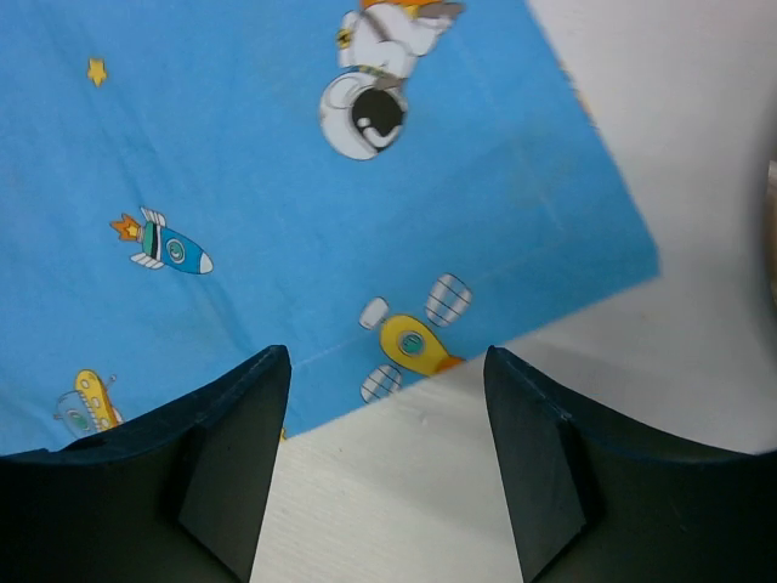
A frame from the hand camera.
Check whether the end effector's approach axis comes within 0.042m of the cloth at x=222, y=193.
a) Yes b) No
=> b
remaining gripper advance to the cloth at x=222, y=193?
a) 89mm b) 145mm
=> a
